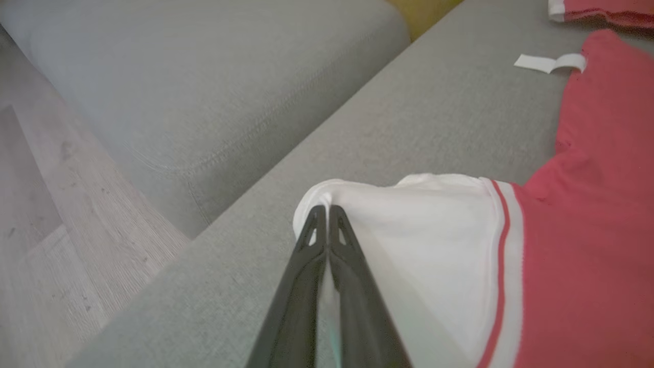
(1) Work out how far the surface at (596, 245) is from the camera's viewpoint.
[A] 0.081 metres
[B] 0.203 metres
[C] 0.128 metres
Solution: [C] 0.128 metres
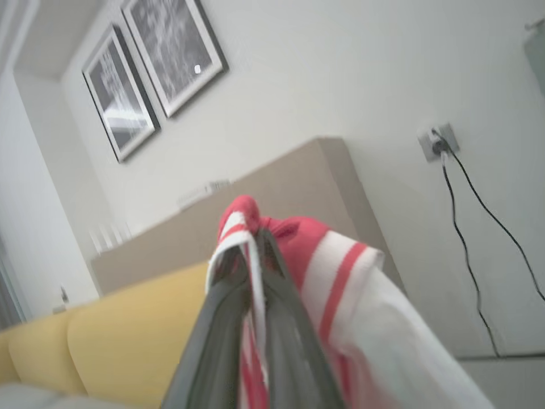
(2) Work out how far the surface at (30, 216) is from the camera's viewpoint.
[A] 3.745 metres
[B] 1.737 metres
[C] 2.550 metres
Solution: [B] 1.737 metres
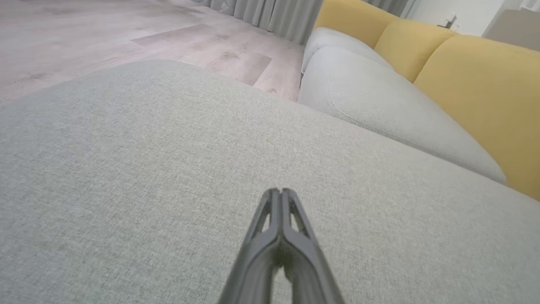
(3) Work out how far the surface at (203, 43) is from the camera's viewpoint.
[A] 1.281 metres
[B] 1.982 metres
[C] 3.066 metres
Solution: [B] 1.982 metres
